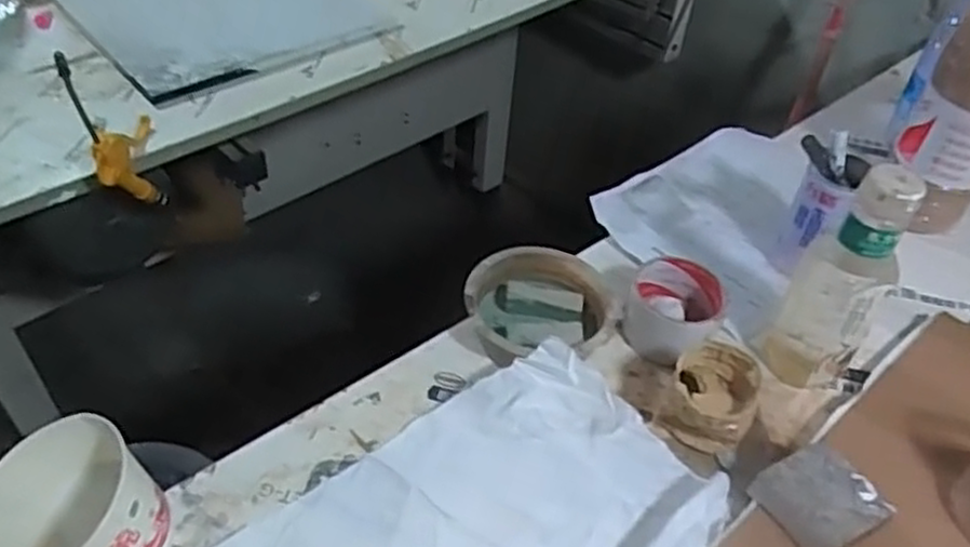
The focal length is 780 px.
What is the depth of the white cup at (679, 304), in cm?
67.1
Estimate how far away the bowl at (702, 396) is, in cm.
60.2
